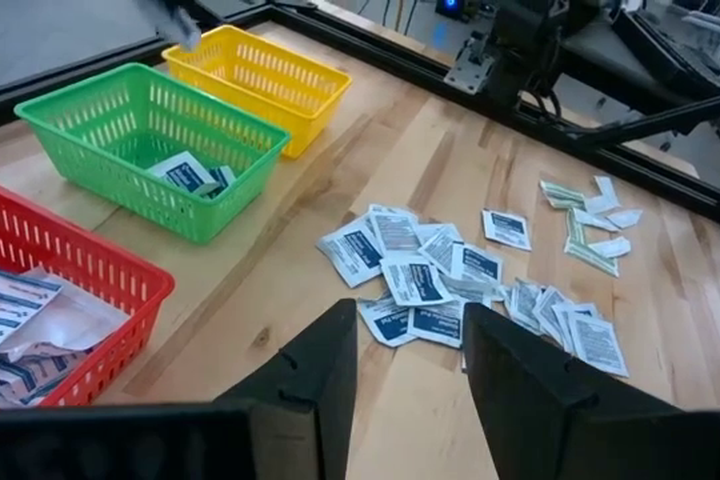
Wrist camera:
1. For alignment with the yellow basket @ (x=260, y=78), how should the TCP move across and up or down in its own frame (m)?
Move 0.140 metres to the left and 0.065 metres up.
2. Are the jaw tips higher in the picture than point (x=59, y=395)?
Yes.
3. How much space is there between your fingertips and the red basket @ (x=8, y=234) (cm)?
The gap is 26.0 centimetres.
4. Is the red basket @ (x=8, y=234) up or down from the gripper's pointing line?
For pointing at the red basket @ (x=8, y=234), the required vertical shift in the gripper's own frame is down.
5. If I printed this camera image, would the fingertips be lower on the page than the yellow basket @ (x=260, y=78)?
Yes.
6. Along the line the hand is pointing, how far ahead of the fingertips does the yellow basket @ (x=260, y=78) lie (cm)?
The yellow basket @ (x=260, y=78): 41.7 centimetres.
